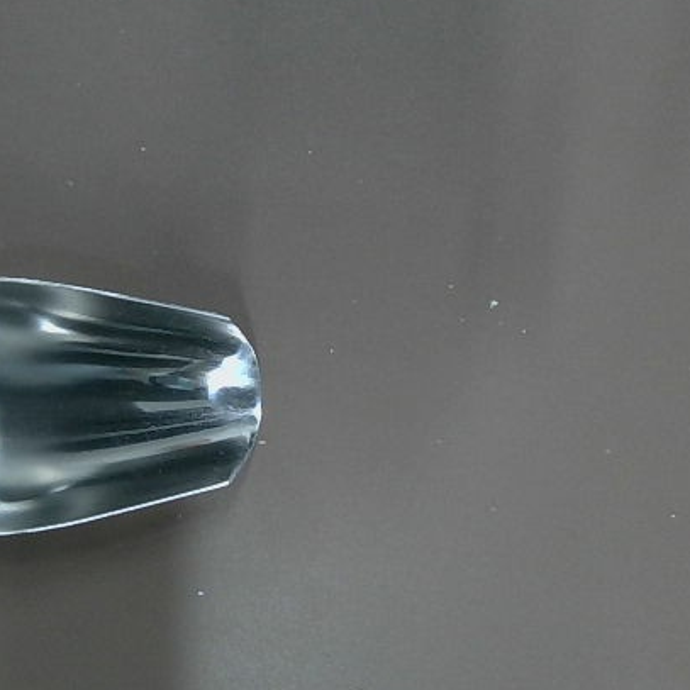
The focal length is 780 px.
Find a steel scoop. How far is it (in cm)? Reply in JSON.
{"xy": [27, 404], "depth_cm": 31.8}
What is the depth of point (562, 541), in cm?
33.9
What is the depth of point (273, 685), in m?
0.34
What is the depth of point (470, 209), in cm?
32.8
